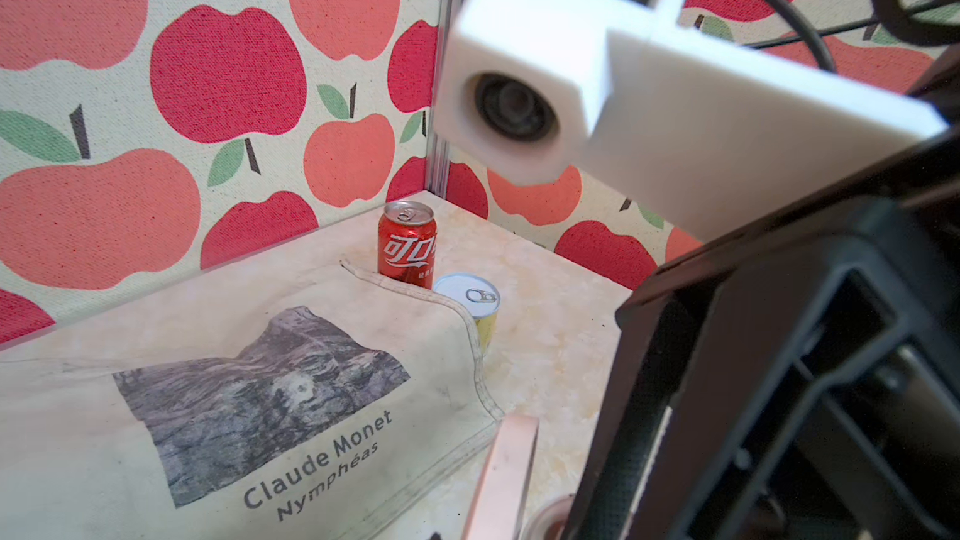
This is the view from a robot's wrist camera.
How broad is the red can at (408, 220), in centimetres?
6.0 centimetres
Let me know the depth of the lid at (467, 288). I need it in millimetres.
465 millimetres
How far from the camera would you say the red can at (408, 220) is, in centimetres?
44.8 centimetres
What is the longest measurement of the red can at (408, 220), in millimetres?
85 millimetres
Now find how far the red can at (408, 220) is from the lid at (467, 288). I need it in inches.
3.6 inches
